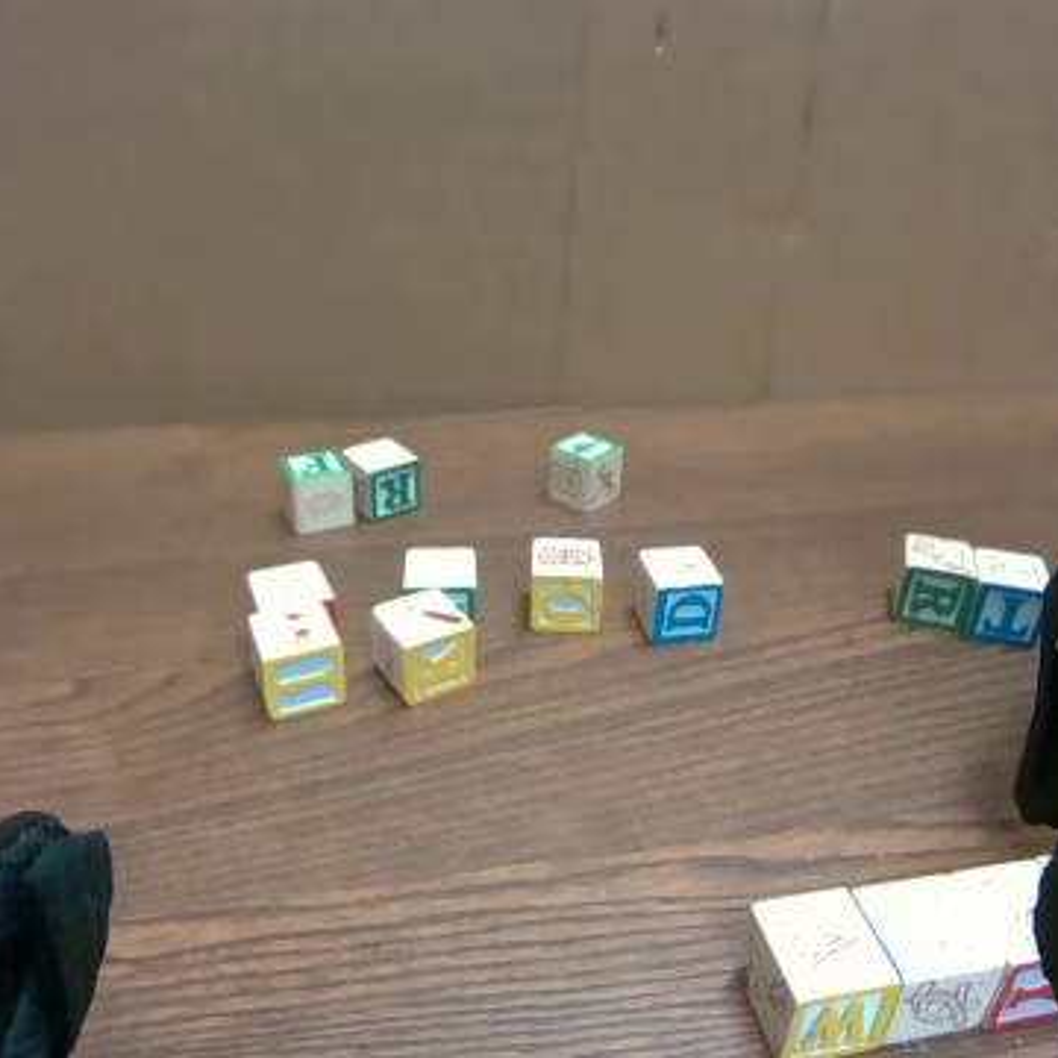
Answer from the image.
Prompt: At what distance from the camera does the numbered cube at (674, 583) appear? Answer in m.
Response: Approximately 0.404 m.

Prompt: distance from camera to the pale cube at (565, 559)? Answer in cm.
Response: Looks like 41.7 cm.

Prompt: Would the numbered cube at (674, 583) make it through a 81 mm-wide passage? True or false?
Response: True.

